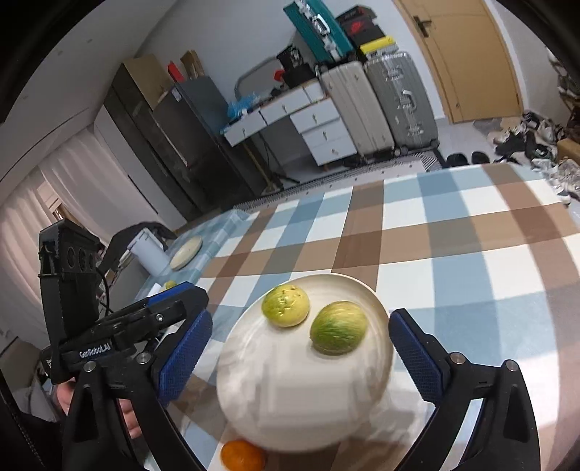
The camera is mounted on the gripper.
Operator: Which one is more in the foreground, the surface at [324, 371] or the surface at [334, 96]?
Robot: the surface at [324, 371]
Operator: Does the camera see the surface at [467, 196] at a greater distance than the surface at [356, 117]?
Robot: no
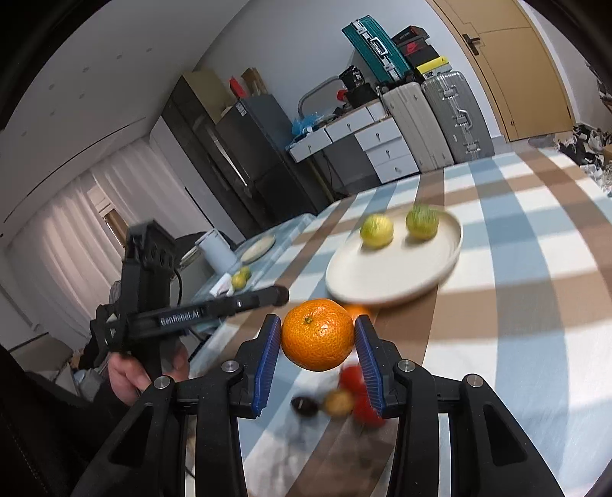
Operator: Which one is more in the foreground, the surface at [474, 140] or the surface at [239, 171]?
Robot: the surface at [474, 140]
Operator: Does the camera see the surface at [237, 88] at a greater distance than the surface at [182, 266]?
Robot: yes
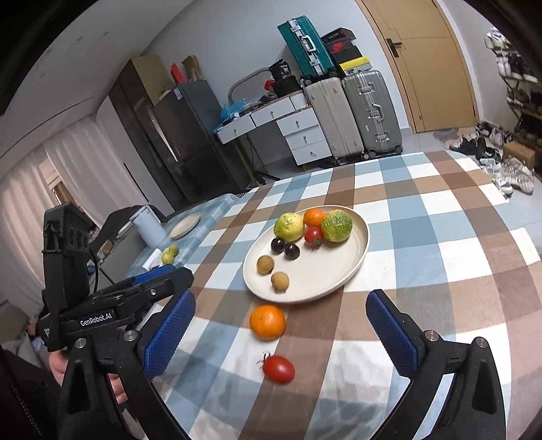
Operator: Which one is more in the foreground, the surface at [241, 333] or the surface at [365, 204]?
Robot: the surface at [241, 333]
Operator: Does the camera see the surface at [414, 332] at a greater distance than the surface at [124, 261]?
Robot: no
